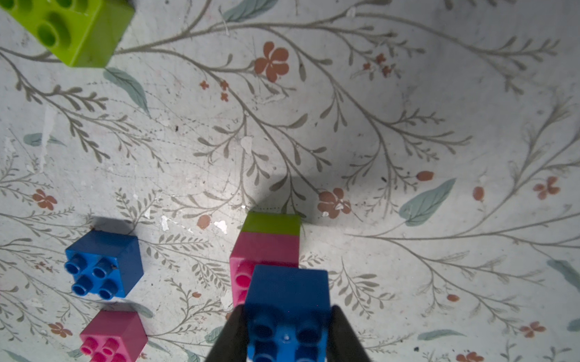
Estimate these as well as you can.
The distance between the lens and the pink brick at pixel (264, 250) is 0.113 m.
The estimated depth of the spot at pixel (150, 38) from the camera is 0.108 m.
From the lens, the dark blue square lego brick at pixel (287, 327) is about 0.087 m away.
Measured from the camera, the spot at pixel (323, 288) is 0.092 m away.
